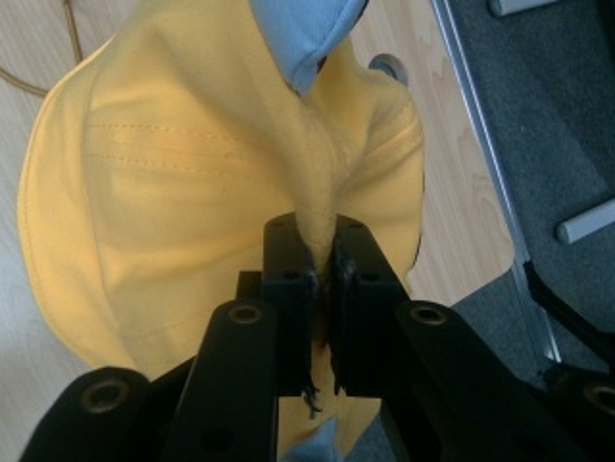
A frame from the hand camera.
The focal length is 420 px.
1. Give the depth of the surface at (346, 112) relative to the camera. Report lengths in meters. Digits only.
0.118
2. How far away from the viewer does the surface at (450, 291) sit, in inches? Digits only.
18.6
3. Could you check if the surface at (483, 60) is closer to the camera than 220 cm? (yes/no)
Yes
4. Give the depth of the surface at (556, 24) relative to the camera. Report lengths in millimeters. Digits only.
1460
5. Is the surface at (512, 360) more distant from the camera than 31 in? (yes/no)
Yes
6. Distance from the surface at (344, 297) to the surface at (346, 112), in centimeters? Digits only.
5.9
